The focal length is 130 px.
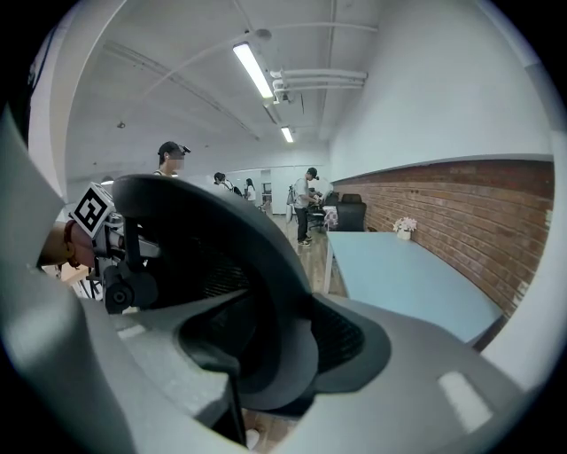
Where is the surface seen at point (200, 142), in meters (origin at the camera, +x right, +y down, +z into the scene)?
(-3.034, -3.126, 3.951)

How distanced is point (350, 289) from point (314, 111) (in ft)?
12.684

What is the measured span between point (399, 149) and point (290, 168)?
454.0 centimetres

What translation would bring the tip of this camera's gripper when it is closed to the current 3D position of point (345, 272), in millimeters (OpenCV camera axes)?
(331, 183, 559)

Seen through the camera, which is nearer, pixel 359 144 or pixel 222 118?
pixel 359 144

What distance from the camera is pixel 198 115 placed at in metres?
2.512

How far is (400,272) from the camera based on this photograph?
0.603 meters

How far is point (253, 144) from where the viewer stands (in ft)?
15.824

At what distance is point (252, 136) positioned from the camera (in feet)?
14.170

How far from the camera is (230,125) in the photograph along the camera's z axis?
3405 millimetres

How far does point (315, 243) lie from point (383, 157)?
2121 millimetres

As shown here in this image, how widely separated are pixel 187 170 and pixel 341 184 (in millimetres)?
5244

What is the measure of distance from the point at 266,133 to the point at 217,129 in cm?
177.0

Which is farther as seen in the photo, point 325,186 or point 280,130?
point 325,186

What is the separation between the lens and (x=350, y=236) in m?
1.192

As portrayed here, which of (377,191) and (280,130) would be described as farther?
(280,130)

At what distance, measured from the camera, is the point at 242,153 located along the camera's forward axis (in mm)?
4898

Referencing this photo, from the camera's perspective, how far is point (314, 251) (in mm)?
2591

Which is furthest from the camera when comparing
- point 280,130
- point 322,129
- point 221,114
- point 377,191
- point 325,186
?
point 325,186

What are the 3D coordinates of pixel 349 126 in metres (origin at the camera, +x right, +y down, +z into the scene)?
(1.299, -2.034, 2.159)

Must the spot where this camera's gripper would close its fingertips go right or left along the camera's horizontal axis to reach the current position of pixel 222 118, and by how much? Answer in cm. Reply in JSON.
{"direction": "left", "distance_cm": 169.7}

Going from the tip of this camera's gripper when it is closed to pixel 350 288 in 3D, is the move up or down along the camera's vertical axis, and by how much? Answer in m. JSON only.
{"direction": "down", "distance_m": 0.218}

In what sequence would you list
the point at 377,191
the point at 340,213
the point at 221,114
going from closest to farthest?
the point at 377,191 < the point at 340,213 < the point at 221,114

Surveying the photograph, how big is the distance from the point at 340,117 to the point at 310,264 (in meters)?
3.504

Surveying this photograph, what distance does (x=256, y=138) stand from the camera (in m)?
4.616

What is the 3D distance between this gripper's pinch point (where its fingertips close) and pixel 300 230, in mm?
2889

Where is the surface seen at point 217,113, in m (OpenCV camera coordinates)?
(-1.720, -2.973, 2.637)
